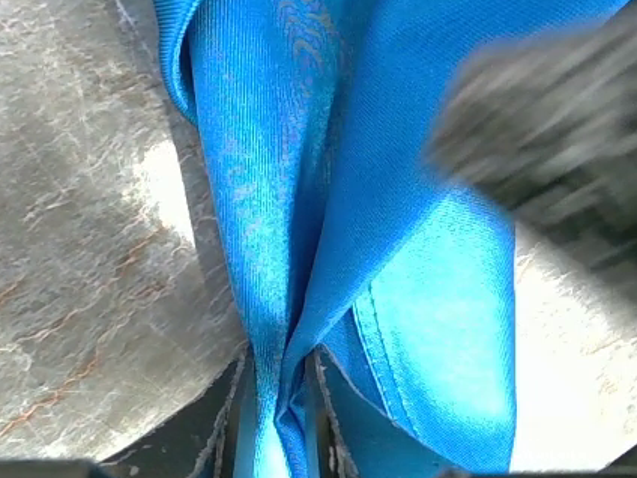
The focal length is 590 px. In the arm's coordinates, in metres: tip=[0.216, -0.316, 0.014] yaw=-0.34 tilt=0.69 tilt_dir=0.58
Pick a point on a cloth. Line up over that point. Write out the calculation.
Cloth: at (314, 39)
Where the gripper would land: (278, 360)
Offset right in the image ≈ 0.002 m
Offset up in the image ≈ 0.074 m
Image right, in the arm's axes = (cos(yaw), sin(yaw)) = (cos(-0.34), sin(-0.34)) = (0.943, -0.333)
Image up, in the arm's axes = (-sin(yaw), cos(yaw)) = (0.333, 0.943)
Move = offset right × image right + offset up × image up = 0.002 × (0.943, -0.333) + 0.074 × (0.333, 0.943) = (0.027, 0.069) m
Target = tip + move = (0.216, -0.316) + (0.027, 0.069) = (0.243, -0.247) m
Distance to move = √(0.027² + 0.069²) = 0.074 m
Already lined up (within 0.02 m)? 0.074 ≥ 0.02, so no
